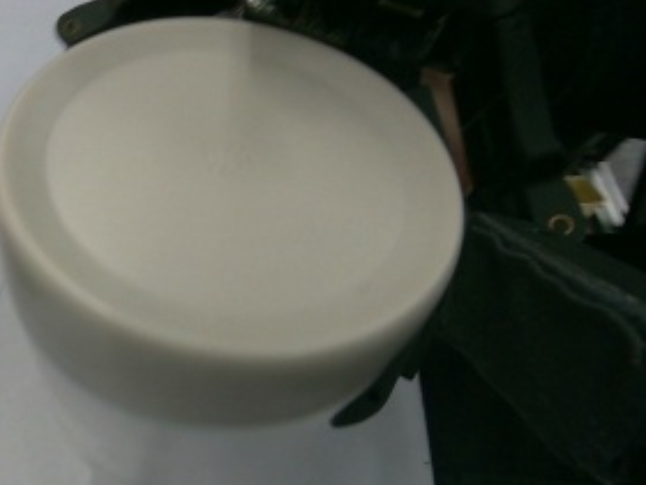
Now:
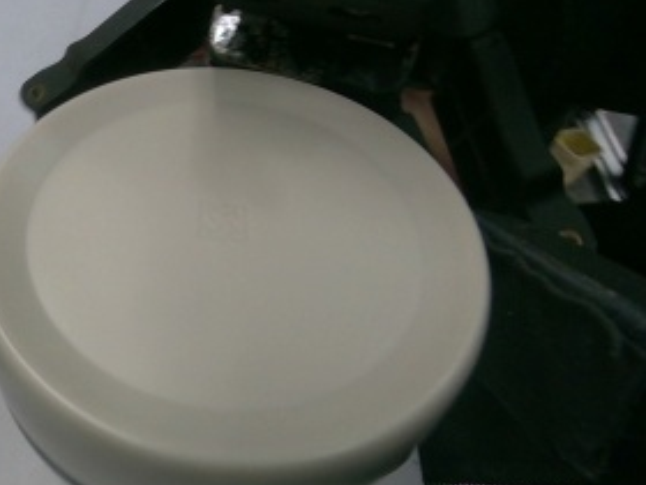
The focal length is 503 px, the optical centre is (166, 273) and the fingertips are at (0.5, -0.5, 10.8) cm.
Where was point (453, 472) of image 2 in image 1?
out of view
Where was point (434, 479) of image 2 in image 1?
out of view
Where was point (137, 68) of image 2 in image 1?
[172, 11]
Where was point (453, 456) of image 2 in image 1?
[466, 469]
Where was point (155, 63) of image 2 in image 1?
[189, 11]
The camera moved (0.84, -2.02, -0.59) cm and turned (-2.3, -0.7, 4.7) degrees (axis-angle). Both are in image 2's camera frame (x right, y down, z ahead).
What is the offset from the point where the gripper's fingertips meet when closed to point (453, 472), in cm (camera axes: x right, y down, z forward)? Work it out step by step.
In image 1: out of view, so can't triangulate
Depth ~ 21.4 cm
Right of the camera ~ 12.3 cm
Down from the camera ~ 8.6 cm
From the fingertips = (right, down, depth) - fingertips = (12.3, 8.6, 21.4) - (0.5, -0.5, 10.8) = (11.8, 9.1, 10.6) cm
If I closed now, would that point be between the fingertips? no
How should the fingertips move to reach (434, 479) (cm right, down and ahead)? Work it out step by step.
In image 1: out of view, so can't triangulate
Depth ~ 21.3 cm
Right of the camera ~ 11.5 cm
Down from the camera ~ 8.8 cm
From the fingertips = (right, down, depth) - fingertips = (11.5, 8.8, 21.3) - (0.5, -0.5, 10.8) = (11.0, 9.3, 10.5) cm
If I closed now, would that point be between the fingertips? no
